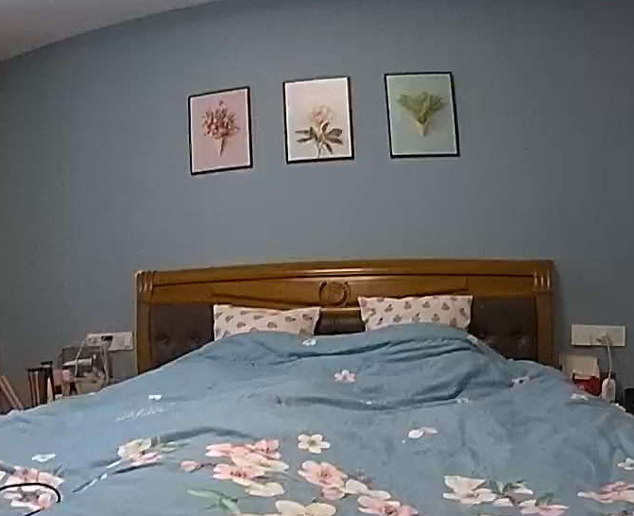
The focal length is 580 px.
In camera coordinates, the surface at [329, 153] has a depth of 2.5 meters.
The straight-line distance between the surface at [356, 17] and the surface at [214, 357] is 1.7 meters.
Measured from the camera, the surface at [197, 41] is 2.7 meters away.
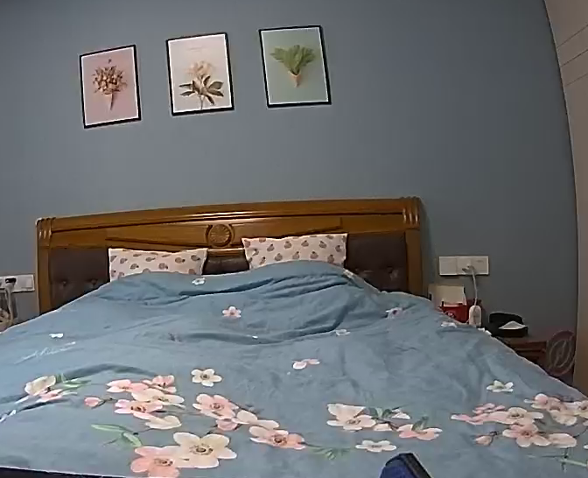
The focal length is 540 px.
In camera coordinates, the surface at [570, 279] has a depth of 2.5 meters.
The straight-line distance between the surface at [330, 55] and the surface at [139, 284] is 1.4 meters.
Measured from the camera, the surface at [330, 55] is 2.5 meters away.
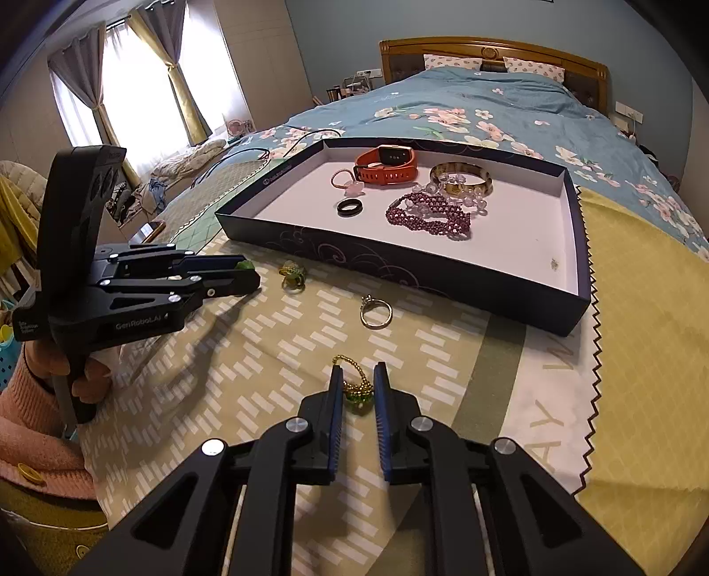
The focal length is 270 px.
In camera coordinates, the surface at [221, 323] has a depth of 0.2 meters.
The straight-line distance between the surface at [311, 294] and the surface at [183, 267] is 0.1 meters.
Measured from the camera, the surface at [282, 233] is 0.2 meters away.
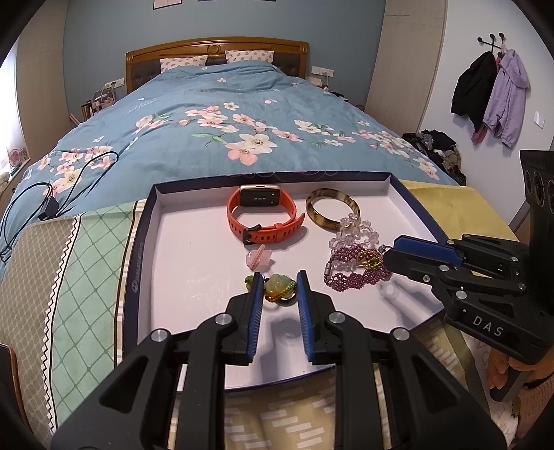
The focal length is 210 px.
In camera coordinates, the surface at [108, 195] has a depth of 0.3 meters.
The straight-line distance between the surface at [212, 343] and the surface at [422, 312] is 0.2 meters.
